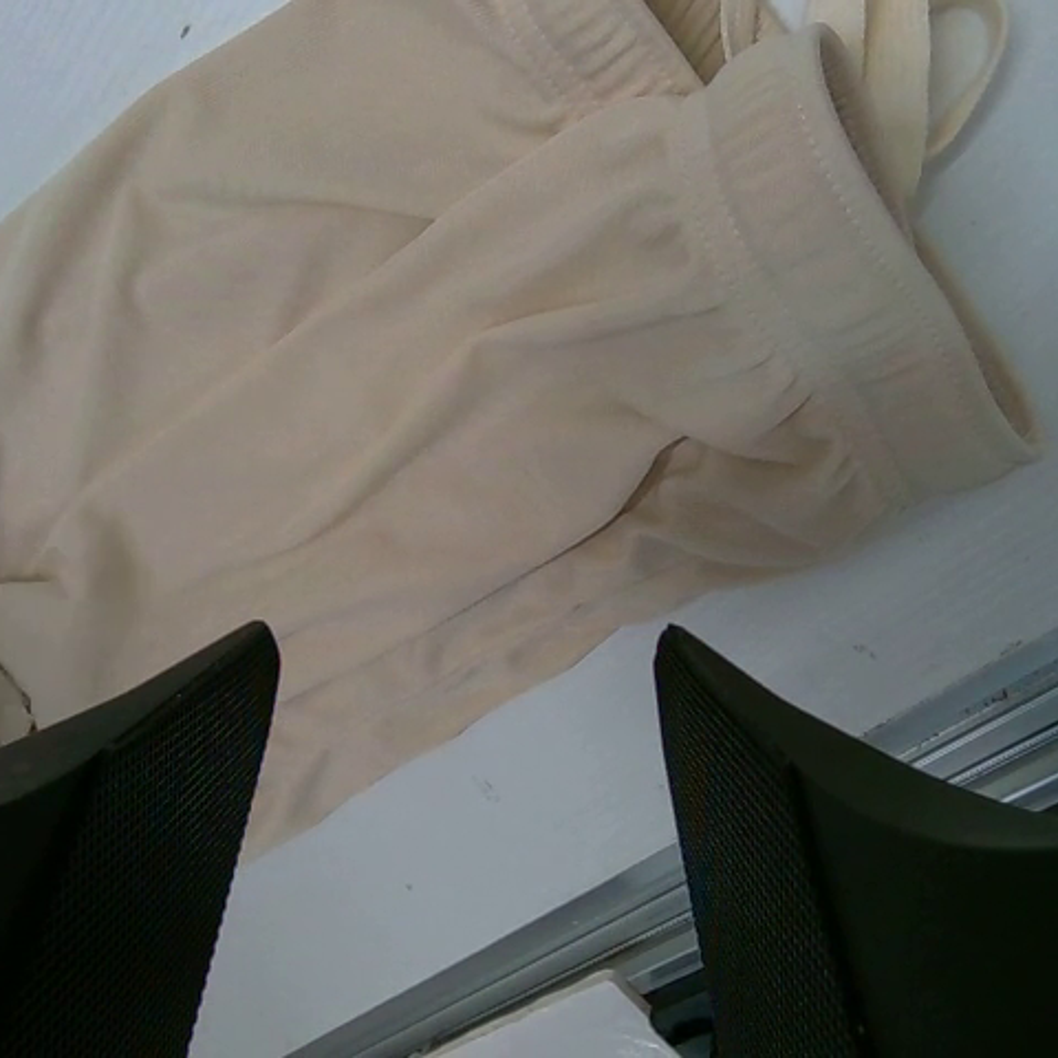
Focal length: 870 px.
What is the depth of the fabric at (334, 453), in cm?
28.1
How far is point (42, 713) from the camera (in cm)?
36.5
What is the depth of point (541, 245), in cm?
23.0
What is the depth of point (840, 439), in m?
0.198
